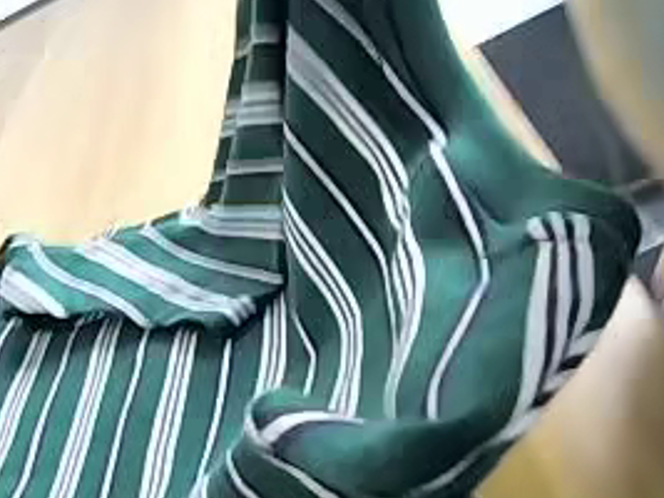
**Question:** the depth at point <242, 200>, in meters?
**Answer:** 0.28 m.

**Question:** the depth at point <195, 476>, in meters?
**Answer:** 0.19 m.

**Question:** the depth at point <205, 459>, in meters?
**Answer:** 0.19 m.

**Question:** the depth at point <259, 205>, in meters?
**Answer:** 0.27 m.

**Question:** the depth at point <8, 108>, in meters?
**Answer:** 0.59 m.

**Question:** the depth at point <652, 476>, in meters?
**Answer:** 0.15 m.

